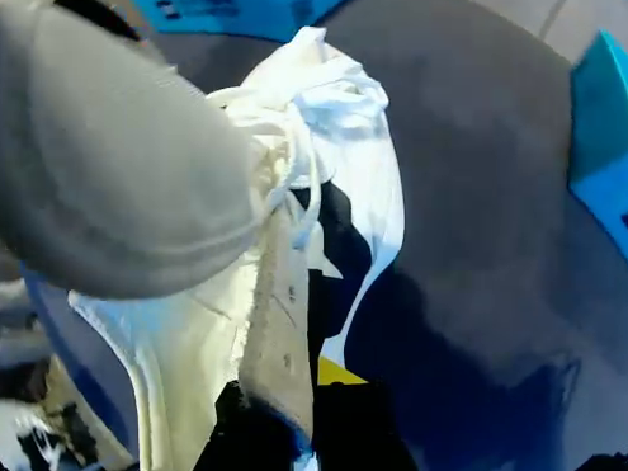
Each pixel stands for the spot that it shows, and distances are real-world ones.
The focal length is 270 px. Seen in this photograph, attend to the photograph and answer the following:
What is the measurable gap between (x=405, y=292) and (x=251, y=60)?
351mm

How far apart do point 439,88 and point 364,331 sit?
0.285 metres

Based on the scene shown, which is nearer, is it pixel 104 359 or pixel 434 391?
pixel 434 391

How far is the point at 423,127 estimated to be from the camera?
0.252 metres

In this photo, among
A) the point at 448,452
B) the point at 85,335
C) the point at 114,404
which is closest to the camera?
the point at 448,452

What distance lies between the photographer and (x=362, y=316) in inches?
8.98

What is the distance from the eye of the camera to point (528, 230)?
21.5 centimetres

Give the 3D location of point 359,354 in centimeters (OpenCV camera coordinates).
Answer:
(4.2, 10.7, 22.1)

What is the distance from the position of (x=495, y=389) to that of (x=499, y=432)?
0.061 metres

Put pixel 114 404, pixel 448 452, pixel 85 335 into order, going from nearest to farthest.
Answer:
1. pixel 448 452
2. pixel 114 404
3. pixel 85 335

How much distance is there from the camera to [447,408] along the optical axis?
19.6 cm

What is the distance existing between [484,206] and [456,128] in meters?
0.090

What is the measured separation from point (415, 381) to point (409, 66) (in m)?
0.352

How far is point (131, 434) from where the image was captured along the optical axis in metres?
0.235

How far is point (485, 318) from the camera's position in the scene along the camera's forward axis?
0.683ft

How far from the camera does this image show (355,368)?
0.717 feet

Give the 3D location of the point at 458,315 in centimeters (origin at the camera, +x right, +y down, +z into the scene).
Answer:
(13.5, 7.1, 21.4)

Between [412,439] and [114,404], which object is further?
[114,404]

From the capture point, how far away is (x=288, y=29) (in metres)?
0.283

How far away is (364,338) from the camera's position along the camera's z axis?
224 millimetres

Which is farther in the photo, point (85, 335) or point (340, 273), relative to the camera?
point (85, 335)

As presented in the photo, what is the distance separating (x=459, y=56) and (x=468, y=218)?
0.238 metres

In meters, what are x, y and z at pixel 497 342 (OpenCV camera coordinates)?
(0.182, 0.099, 0.201)
